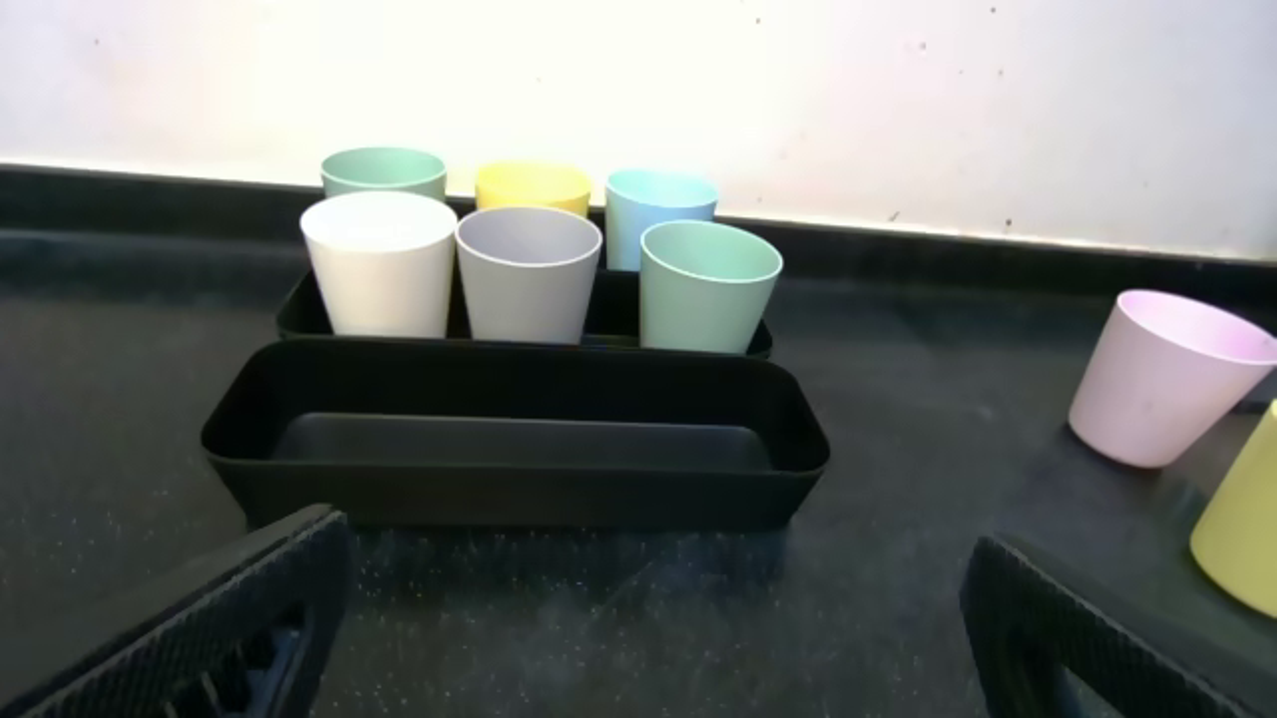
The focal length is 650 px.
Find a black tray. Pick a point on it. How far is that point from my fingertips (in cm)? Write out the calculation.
Where the fingertips would meet: pixel (626, 600), depth ≈ 9.6 cm
Black tray: pixel (515, 431), depth ≈ 34.0 cm
Ahead = object depth - fingertip depth = 34.0 - 9.6 = 24.4 cm
Right of the fingertips ≈ -5.7 cm
Down from the fingertips ≈ 0.2 cm
Straight-line distance = sqrt(ahead^2 + right^2 + down^2) = sqrt(24.4^2 + (-5.7)^2 + 0.2^2) = 25.1 cm
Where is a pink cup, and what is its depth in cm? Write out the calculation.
Position in the image: (1162, 375)
Edge pixels: (1136, 465), (1208, 305)
Span in the image = sqrt((1208 - 1136)^2 + (465 - 305)^2) = 175 px
True span ≈ 10.2 cm
Distance from the camera = focal length * true span / span in the image = 650 * 10.2 / 175 = 37.9 cm
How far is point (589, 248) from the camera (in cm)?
36.8
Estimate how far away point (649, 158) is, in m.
0.488
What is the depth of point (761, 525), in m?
0.302
